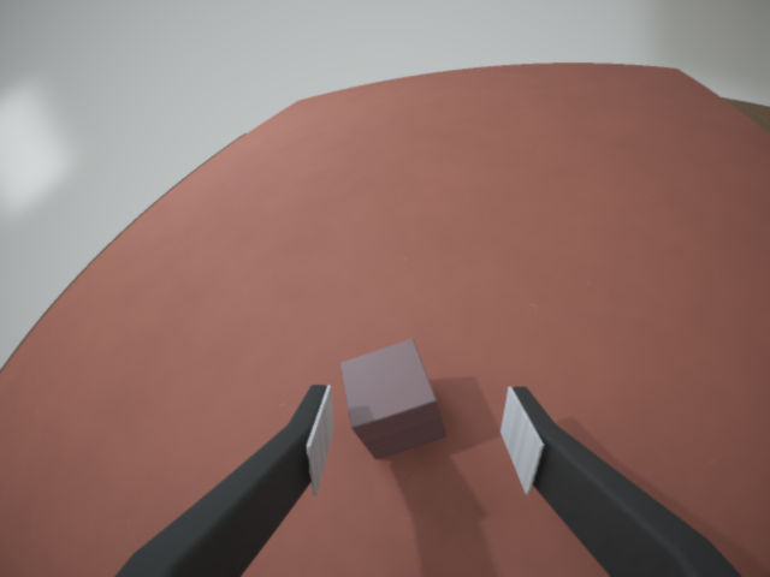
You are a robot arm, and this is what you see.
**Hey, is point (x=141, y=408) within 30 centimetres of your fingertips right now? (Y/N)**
Y

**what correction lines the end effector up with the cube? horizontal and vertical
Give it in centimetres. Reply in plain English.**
Shift 1.0 centimetres left and 0.2 centimetres up.

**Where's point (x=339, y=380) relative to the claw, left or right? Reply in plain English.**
Left, as far as I can tell.

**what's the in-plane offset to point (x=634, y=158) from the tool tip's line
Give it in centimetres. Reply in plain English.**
21.1 centimetres right and 12.5 centimetres up, roughly.

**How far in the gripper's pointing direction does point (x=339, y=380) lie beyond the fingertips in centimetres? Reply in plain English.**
Approx. 5.3 centimetres.

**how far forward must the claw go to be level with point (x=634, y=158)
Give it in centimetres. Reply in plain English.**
18.5 centimetres or so.

